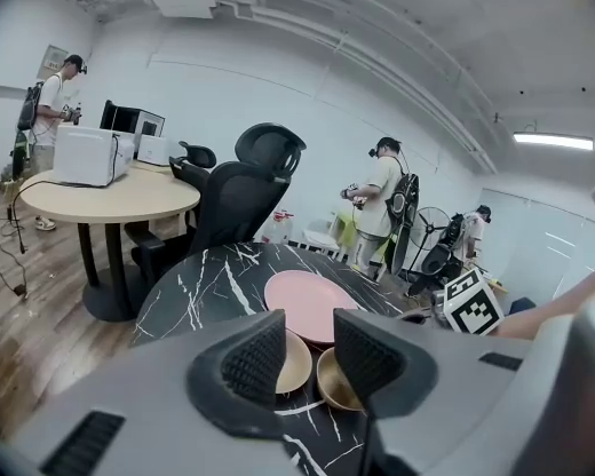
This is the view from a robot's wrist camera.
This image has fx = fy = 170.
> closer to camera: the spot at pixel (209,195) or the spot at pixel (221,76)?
The spot at pixel (209,195).
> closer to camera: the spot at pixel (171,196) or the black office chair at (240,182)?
The black office chair at (240,182).
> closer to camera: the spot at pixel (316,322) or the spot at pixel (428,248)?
The spot at pixel (316,322).
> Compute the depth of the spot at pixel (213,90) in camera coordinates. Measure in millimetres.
1695mm.
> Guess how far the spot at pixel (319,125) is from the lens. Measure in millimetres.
2019mm.
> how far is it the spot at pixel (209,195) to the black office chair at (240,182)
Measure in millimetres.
103mm.
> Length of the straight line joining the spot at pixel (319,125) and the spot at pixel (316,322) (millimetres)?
2371mm.
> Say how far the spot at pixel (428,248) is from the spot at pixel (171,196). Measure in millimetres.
3724mm.
